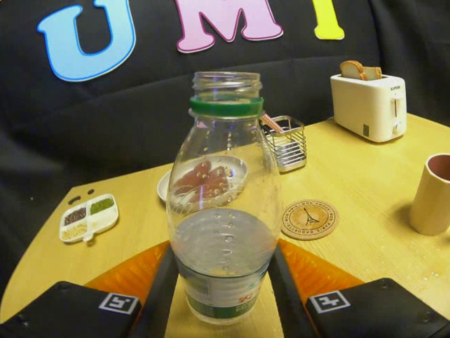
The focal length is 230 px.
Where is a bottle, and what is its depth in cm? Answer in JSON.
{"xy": [223, 201], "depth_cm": 9.2}
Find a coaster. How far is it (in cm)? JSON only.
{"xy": [310, 215], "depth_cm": 31.7}
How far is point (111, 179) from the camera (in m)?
0.620
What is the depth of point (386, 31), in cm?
77.5
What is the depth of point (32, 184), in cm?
56.3
